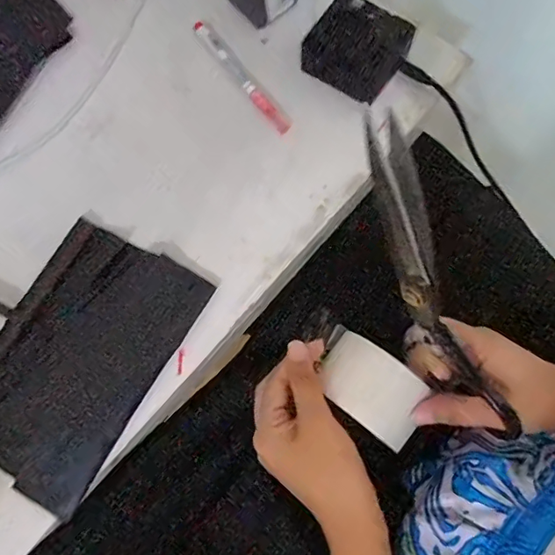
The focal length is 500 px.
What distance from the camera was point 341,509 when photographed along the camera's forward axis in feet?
0.986

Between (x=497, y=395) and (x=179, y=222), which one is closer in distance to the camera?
(x=497, y=395)

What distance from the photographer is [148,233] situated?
41.9cm

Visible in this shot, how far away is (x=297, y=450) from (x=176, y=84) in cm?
33.5

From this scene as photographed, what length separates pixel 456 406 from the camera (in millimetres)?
324

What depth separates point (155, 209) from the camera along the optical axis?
16.81 inches

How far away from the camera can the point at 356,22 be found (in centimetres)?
43.2

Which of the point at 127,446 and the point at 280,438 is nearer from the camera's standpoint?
the point at 280,438

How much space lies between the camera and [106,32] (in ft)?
1.518

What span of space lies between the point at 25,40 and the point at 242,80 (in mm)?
212

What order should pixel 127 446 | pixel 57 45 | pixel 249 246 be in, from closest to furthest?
pixel 127 446
pixel 249 246
pixel 57 45

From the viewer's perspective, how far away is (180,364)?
389 mm

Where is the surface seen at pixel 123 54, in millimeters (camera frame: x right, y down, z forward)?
(-142, -205, 458)

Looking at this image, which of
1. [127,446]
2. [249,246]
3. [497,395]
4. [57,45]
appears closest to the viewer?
[497,395]

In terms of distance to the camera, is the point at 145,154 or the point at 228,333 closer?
the point at 228,333

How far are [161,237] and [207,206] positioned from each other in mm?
48

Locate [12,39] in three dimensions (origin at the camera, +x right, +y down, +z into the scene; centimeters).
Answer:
(-24.8, -22.2, 46.6)

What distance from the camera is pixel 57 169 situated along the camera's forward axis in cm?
43.0

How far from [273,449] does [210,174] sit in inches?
9.41

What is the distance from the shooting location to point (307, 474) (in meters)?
0.309

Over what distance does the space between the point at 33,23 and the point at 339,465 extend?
18.85 inches

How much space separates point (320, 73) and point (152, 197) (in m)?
0.188

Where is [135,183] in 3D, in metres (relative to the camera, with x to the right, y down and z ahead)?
(-0.124, -0.082, 0.434)
